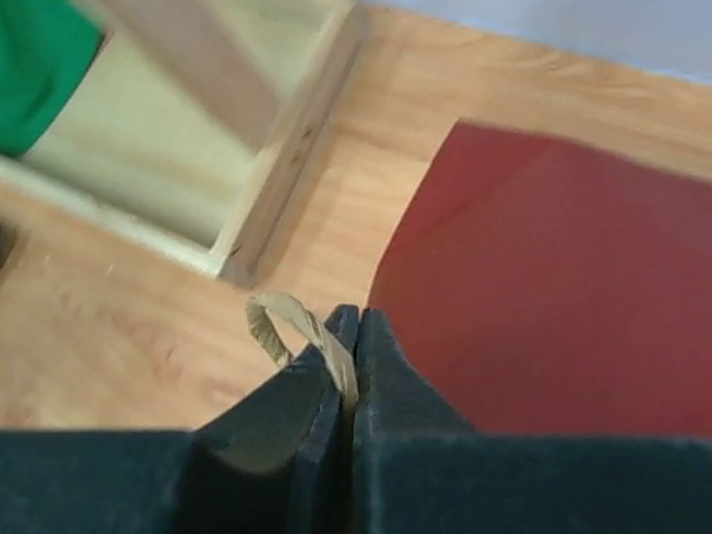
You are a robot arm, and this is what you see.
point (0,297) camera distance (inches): 22.6
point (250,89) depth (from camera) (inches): 17.1
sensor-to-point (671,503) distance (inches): 1.2
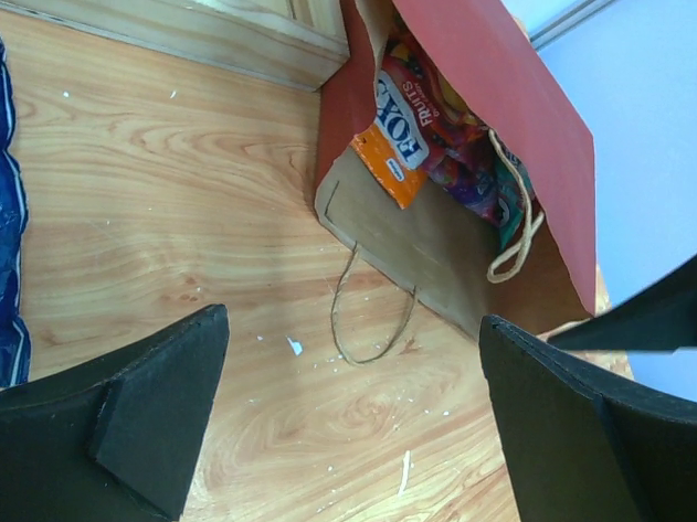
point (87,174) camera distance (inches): 9.6
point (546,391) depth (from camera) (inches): 3.8
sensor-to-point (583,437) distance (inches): 3.1
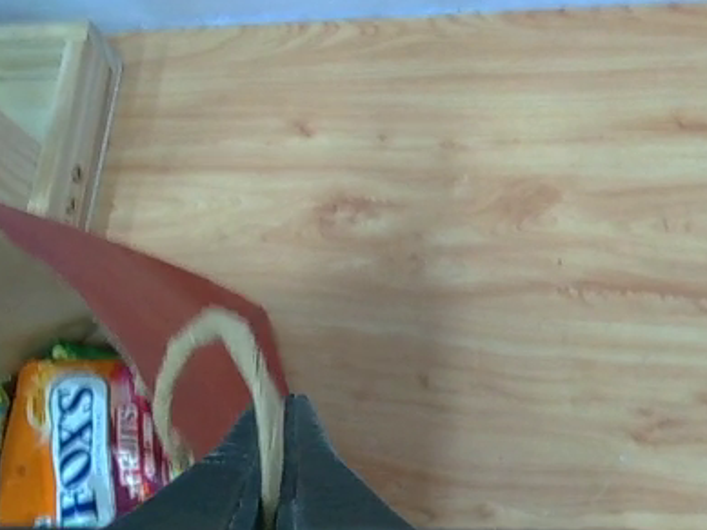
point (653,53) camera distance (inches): 18.7
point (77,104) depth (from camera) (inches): 19.3
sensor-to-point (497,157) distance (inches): 18.5
